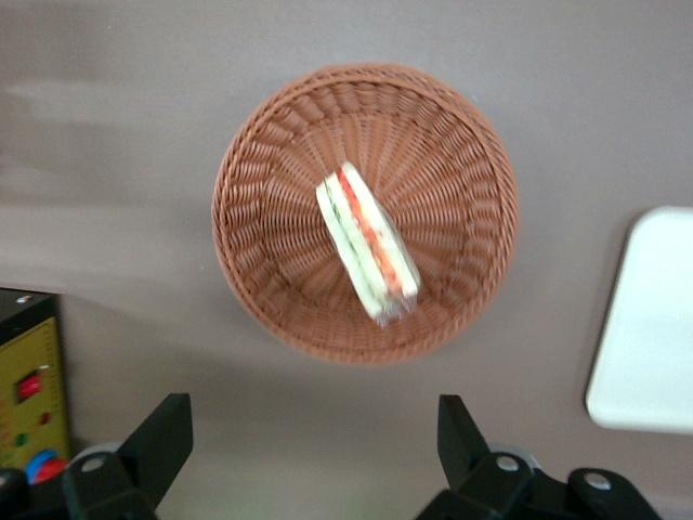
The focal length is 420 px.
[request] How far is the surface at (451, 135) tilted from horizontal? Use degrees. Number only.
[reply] 64
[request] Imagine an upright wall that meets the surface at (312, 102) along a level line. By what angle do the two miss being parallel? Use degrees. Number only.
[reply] 28
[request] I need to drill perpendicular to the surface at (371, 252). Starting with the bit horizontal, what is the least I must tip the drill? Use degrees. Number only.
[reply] 55
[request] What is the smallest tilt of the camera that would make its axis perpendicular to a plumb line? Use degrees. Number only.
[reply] 74
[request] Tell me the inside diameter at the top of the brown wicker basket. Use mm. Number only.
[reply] 273
